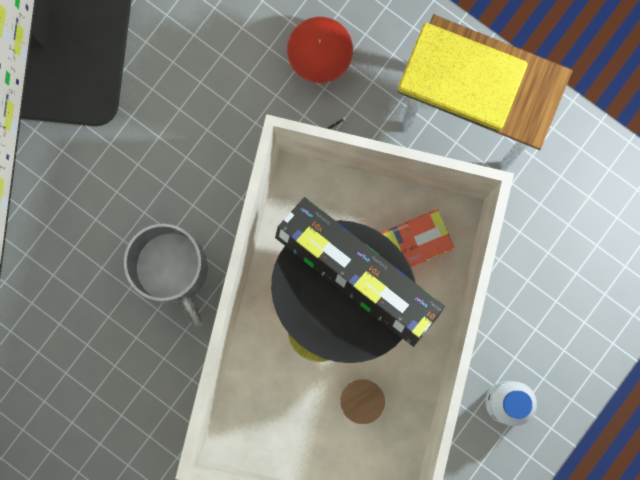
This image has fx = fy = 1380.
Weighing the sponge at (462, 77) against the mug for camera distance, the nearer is the sponge.
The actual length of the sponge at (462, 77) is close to 0.4 feet.
